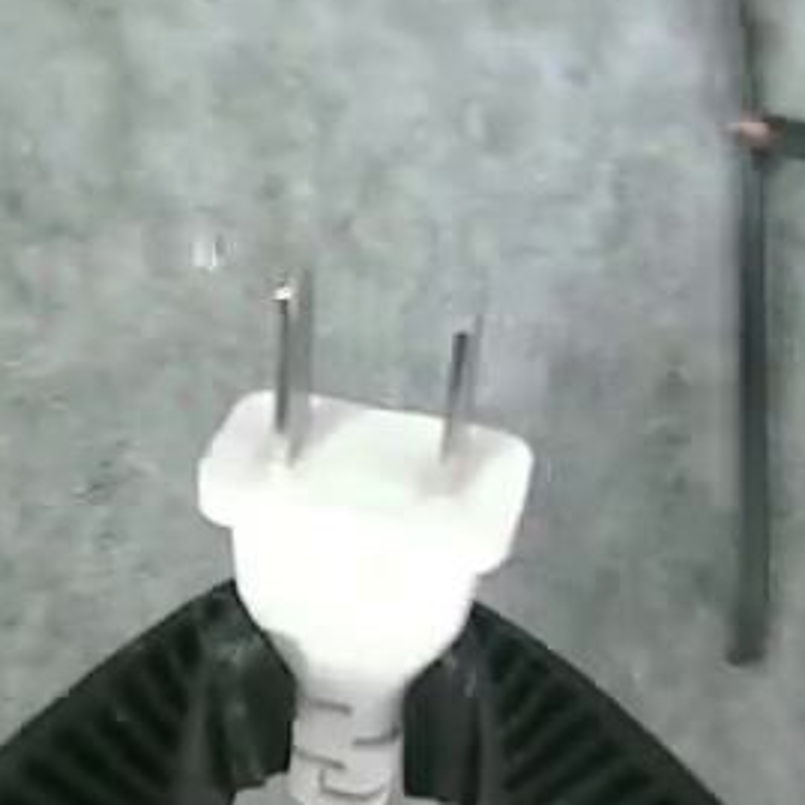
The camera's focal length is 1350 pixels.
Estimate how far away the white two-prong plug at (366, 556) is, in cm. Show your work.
Physical span ≈ 2.6 cm
Endpoints: (199, 482), (472, 604)
Apparent span = √((472 - 199)² + (604 - 482)²) = 299 px
Depth = focal length · physical span / apparent span = 1350 · 2.6 / 299 = 11.7 cm
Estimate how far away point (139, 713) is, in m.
0.109
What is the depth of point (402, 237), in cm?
16.7
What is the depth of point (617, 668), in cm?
19.7
